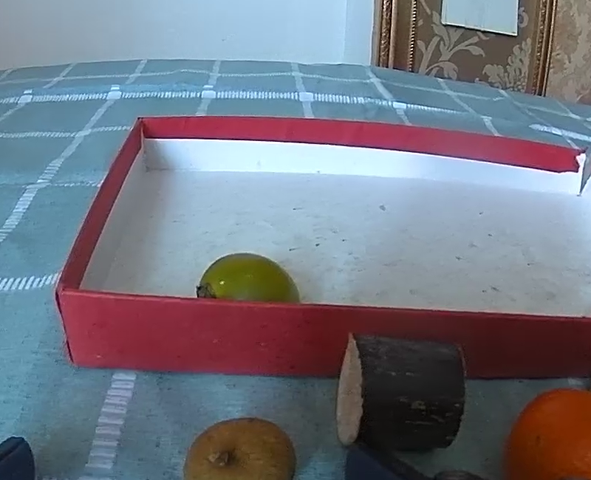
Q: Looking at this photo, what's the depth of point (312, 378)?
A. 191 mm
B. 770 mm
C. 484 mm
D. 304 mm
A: A.
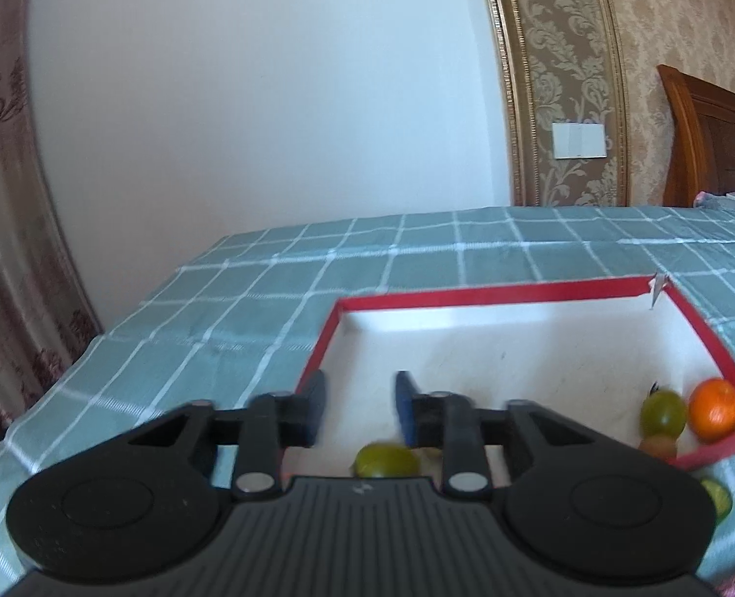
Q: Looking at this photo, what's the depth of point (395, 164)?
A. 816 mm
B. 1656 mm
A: A.
